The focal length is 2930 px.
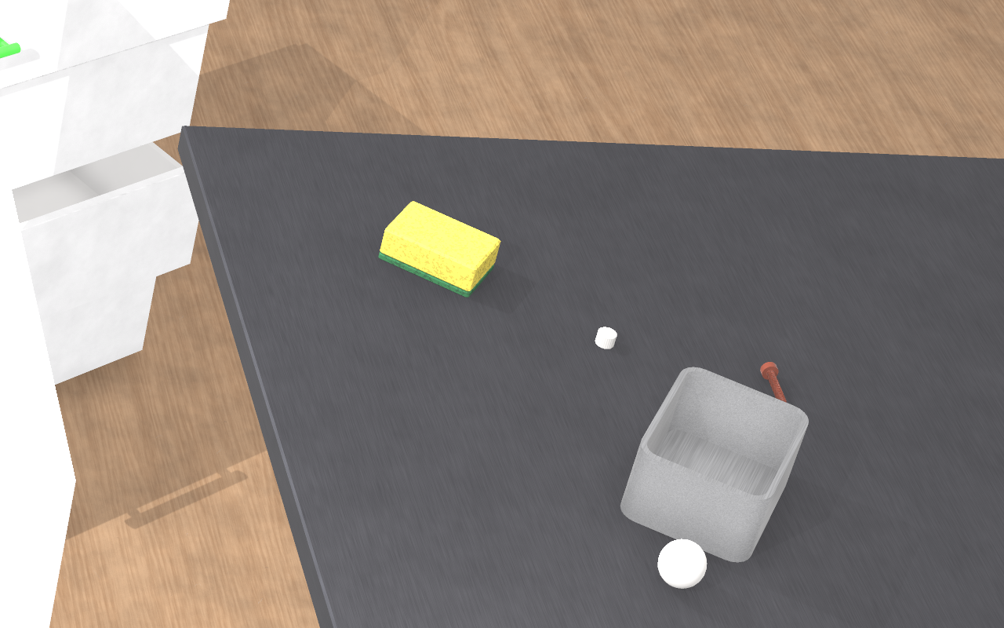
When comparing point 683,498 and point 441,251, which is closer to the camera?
point 683,498

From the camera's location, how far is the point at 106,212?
3.306m

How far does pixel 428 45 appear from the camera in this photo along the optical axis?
14.319ft

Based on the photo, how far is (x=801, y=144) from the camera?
4379mm

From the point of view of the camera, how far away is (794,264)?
2.800 meters

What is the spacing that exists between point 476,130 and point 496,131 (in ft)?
0.098

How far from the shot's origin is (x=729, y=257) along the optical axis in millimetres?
2785

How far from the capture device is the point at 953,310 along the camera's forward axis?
279.8cm

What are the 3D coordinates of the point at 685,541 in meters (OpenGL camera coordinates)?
(0.148, -0.183, -2.368)

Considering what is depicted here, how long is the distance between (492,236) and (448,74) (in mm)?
1673

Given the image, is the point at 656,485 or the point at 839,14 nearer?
the point at 656,485

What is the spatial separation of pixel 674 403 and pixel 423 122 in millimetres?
1743

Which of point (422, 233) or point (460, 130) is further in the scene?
point (460, 130)

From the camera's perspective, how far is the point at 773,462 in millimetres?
2528

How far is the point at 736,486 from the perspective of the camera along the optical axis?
8.202 feet

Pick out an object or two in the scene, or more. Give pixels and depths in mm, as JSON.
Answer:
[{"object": "sponge", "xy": [439, 249], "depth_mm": 2628}, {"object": "bin", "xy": [714, 464], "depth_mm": 2517}]

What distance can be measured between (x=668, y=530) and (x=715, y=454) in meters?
0.125

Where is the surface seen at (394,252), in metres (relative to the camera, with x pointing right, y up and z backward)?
(-0.097, 0.055, -2.644)
